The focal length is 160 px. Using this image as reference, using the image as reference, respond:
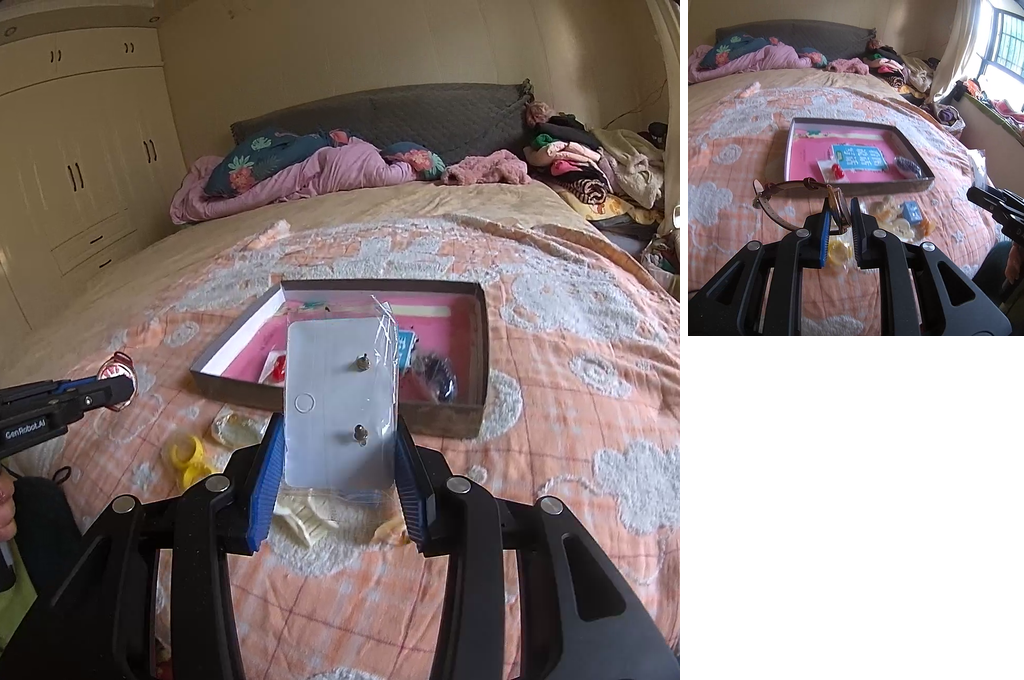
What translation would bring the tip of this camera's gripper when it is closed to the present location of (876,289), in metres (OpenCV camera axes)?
(0.046, 0.137, 0.043)

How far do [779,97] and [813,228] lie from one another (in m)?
0.645

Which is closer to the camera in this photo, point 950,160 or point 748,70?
point 950,160

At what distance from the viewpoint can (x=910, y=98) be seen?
163.4cm

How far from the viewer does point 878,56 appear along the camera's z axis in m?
1.479

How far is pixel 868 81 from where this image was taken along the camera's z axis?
1.170 metres

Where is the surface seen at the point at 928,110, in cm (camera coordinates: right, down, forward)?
(78.7, -60.1, 151.3)

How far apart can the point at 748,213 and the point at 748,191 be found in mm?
45

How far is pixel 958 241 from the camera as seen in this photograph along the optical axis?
25.0 cm

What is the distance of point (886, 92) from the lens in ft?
3.137

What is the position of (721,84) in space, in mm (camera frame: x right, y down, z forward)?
(-891, -570, 675)

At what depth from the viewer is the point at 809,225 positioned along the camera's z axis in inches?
3.35

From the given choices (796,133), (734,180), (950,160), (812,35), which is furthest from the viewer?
(812,35)

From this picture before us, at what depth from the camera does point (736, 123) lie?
14.17 inches

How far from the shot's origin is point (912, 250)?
0.072 m

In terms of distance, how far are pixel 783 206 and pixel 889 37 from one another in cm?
252.2

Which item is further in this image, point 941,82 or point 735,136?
point 941,82

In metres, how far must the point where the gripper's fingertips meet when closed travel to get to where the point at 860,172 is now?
0.199

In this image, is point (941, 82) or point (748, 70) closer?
point (748, 70)

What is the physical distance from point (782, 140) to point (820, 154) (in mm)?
101

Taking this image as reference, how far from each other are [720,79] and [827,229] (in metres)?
1.482

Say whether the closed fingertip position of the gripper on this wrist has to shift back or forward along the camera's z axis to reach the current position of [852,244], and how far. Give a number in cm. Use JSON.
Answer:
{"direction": "forward", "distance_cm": 8.7}

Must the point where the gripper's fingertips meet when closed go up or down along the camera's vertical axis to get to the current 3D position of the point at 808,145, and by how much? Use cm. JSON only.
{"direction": "up", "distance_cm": 8.5}

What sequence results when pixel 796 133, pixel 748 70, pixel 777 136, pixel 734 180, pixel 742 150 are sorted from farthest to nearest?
pixel 748 70 → pixel 796 133 → pixel 777 136 → pixel 742 150 → pixel 734 180

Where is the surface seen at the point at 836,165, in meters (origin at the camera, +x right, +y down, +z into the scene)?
(-0.035, -0.005, 0.294)

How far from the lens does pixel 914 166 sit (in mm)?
333

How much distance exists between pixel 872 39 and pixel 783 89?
1.687 meters
